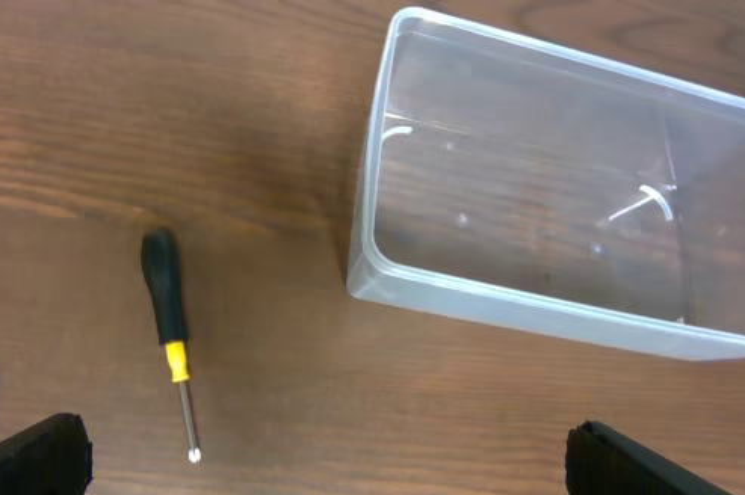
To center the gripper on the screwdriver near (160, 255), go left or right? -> left
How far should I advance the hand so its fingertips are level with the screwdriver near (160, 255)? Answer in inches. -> roughly 8.8 in
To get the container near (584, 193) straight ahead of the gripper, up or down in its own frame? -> down
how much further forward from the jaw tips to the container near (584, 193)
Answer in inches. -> roughly 13.2 in
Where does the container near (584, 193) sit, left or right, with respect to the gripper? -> right
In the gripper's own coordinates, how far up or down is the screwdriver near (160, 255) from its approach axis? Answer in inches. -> down 2.4 in
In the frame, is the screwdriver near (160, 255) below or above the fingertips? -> above
